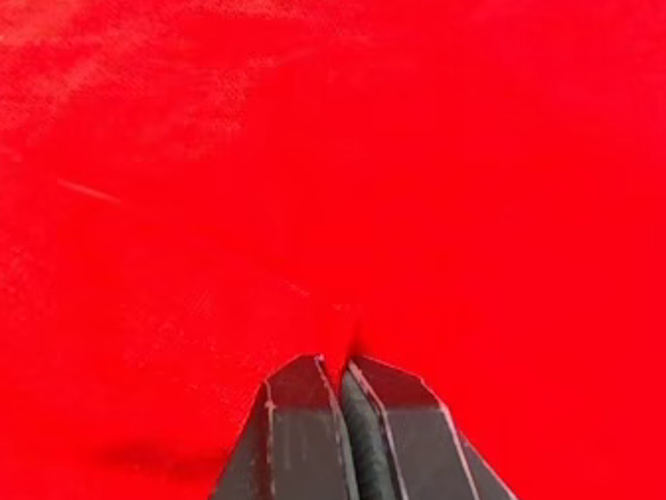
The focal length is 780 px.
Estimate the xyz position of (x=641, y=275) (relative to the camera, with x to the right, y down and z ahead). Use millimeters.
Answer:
(41, 4, 110)

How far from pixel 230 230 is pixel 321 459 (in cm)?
5.3

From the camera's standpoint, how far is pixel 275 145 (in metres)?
0.121

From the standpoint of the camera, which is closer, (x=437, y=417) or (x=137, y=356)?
(x=437, y=417)

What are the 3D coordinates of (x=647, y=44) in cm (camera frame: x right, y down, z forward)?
(4.8, -3.1, 12.7)

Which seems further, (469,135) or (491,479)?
(469,135)

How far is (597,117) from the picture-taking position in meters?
0.122

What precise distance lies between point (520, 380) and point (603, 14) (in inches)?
2.44

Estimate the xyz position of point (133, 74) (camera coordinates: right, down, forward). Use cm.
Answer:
(-3.3, -2.9, 13.0)

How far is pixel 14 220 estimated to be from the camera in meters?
0.115

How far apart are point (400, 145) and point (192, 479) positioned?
5.8 centimetres

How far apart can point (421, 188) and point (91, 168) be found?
0.051 metres

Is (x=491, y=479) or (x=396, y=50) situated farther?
(x=396, y=50)

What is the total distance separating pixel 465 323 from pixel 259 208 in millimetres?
34

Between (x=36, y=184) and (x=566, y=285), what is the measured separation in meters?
0.079

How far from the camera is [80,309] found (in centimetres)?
10.8

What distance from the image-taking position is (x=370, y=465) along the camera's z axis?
0.072 metres

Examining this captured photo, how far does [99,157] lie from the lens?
0.121 m

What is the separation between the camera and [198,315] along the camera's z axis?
10.6 cm

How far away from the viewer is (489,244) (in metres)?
0.113

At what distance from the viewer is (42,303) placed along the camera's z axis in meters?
0.109
